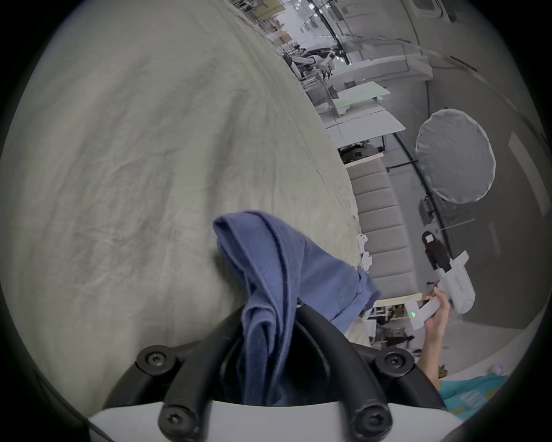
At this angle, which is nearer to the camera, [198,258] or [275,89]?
[198,258]

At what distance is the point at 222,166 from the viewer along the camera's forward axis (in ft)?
0.343

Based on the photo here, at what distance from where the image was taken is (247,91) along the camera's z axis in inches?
6.15

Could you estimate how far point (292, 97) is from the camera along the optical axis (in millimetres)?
370

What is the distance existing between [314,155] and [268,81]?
198 mm

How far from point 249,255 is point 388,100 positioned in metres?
7.772

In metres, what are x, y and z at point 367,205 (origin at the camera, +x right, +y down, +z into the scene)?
(0.689, -0.123, 1.117)

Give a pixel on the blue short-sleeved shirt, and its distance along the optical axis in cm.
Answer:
(278, 269), 8.7 cm

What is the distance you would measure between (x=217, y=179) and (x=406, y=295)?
118.8 cm

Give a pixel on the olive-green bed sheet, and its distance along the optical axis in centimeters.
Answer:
[135, 178], 5.3 centimeters

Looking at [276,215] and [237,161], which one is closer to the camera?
[237,161]

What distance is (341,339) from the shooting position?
55mm

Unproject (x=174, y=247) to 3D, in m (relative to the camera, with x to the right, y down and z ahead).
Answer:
(-0.047, 0.012, 0.066)

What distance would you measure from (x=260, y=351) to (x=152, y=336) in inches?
1.96

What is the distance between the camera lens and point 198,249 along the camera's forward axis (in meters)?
0.077

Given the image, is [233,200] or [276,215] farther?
[276,215]

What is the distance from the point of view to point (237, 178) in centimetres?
11.5

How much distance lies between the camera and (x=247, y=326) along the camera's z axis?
0.224 feet

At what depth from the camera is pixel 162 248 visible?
0.199 feet
